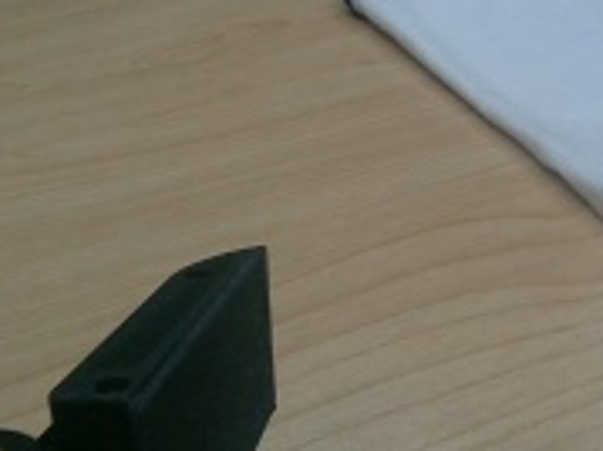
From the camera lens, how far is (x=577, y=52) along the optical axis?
241 millimetres

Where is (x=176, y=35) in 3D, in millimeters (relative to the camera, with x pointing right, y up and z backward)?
(-48, 77, -312)

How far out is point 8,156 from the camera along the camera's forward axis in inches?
10.26

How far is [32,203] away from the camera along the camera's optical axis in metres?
0.236

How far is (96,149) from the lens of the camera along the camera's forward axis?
254mm

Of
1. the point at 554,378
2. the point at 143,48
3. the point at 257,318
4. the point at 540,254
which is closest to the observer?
the point at 257,318

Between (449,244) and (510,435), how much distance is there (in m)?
0.059

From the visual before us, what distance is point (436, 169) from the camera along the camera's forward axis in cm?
20.9

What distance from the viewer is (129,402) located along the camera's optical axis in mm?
68

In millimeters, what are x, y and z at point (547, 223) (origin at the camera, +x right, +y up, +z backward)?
(64, 0, -183)

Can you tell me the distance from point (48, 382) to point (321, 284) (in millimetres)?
64

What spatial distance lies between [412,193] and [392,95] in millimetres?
55

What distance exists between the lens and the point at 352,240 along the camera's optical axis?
0.635ft

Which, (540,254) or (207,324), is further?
(540,254)

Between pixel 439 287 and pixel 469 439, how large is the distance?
0.043 meters

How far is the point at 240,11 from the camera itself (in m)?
0.322

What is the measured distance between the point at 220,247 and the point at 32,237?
57 millimetres

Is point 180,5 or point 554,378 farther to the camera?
point 180,5

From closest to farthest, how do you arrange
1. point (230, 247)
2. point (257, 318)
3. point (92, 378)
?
point (92, 378) < point (257, 318) < point (230, 247)

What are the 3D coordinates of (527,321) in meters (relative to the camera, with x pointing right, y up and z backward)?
(0.051, -0.022, -0.159)

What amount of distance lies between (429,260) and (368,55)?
11.5cm

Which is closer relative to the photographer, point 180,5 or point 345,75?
point 345,75

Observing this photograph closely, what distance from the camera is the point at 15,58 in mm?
320
